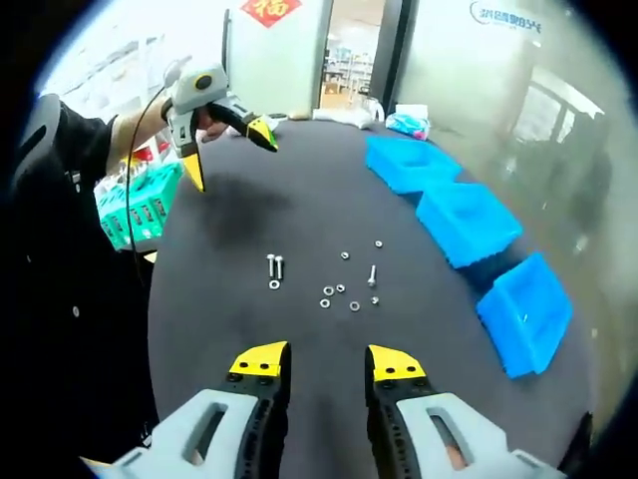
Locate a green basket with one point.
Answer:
[140, 200]

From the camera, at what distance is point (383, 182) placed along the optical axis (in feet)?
1.126

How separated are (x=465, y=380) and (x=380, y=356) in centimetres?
14.2

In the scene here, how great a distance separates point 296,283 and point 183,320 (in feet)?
0.389

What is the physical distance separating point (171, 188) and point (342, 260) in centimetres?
138.3

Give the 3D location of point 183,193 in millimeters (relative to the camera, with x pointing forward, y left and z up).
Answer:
(274, 234, 85)

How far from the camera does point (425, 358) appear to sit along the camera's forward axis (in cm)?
15.8

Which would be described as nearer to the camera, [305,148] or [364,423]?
[364,423]

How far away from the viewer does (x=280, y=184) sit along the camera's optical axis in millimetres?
306

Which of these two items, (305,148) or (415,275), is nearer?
(415,275)

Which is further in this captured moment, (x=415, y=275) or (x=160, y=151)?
(x=160, y=151)

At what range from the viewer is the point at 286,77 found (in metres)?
1.213

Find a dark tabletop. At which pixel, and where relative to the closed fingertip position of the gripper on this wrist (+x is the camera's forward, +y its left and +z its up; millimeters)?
(299,210), offset (142, 49, 102)

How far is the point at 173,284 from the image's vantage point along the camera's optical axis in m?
0.175

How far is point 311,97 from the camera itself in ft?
4.520

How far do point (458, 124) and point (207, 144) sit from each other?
0.678 metres

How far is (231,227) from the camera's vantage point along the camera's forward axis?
23.7 centimetres

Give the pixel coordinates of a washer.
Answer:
(273, 285)

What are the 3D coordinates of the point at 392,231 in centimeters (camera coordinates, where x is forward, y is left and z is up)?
(26.3, -8.2, 1.9)

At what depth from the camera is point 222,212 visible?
0.253 m
